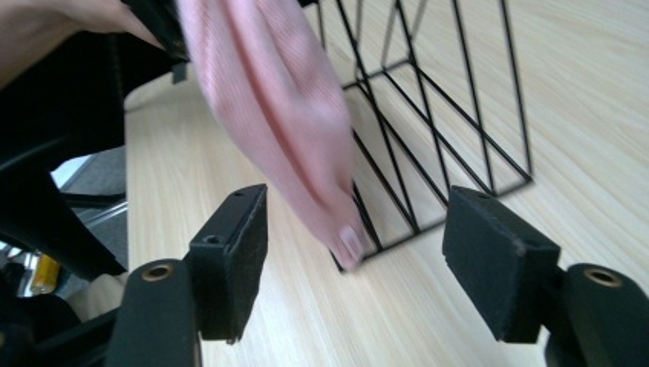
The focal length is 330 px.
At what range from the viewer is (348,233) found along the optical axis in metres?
0.217

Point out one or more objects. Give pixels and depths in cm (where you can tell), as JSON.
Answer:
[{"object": "wire rack", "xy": [427, 115]}, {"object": "cloth", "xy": [283, 115], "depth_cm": 15.8}]

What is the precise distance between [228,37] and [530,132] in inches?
9.83

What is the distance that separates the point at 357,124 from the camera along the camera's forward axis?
326 mm

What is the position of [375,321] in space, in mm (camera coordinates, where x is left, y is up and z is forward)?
(-36, -93, 223)

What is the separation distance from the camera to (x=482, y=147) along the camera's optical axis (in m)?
0.255

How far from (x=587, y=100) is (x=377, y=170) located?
0.183m

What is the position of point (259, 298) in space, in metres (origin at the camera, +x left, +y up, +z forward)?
(0.049, -0.088, 0.254)

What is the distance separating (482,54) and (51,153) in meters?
0.492

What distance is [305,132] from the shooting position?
6.52 inches

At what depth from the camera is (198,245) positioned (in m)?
0.070

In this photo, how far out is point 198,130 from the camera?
384mm

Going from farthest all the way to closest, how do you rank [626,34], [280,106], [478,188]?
[626,34]
[478,188]
[280,106]

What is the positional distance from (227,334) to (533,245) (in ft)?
0.228

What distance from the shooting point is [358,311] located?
0.230m

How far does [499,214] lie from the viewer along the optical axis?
0.082 meters

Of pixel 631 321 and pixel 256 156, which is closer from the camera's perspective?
pixel 631 321

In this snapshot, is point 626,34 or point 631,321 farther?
point 626,34
